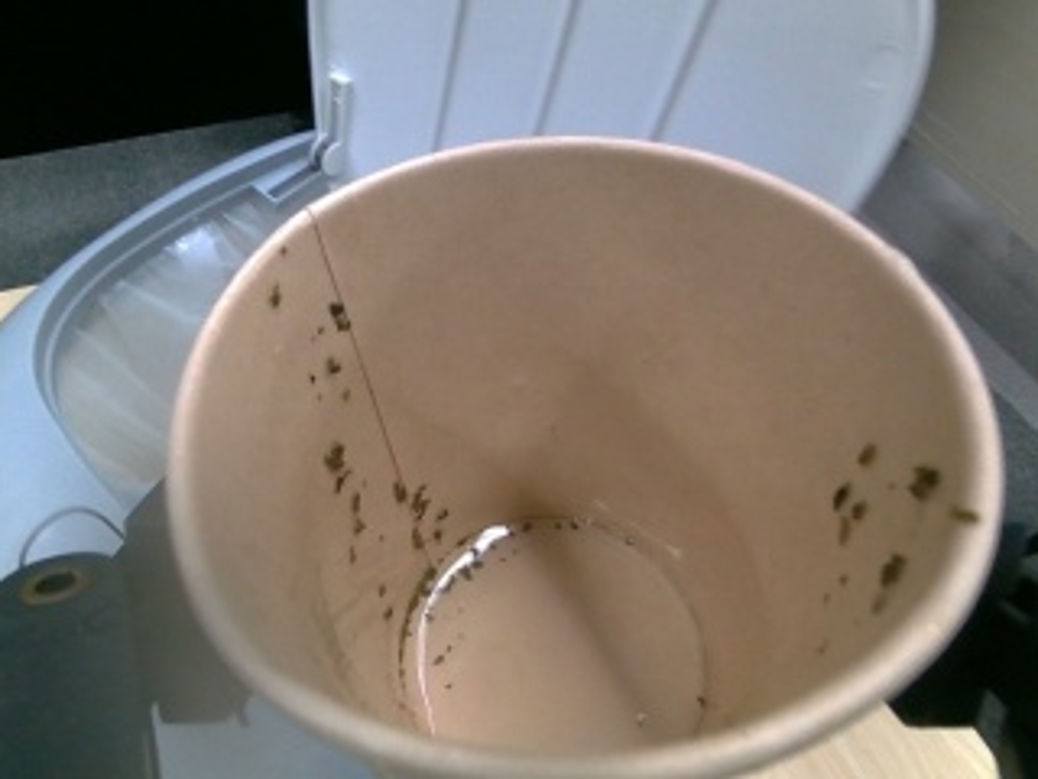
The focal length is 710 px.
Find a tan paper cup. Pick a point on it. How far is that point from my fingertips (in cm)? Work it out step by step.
Where the fingertips would meet: at (528, 429), depth ≈ 11.2 cm
Tan paper cup: at (579, 436), depth ≈ 15.0 cm
Forward = object depth − fingertip depth = 15.0 − 11.2 = 3.8 cm
Right of the fingertips ≈ 1.4 cm
Down from the fingertips ≈ 0.4 cm
Total distance = √(forward² + right² + down²) = √(3.8² + 1.4² + 0.4²) = 4.1 cm
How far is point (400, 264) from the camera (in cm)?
9.9
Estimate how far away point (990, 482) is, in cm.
6.3
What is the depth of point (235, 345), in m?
0.079
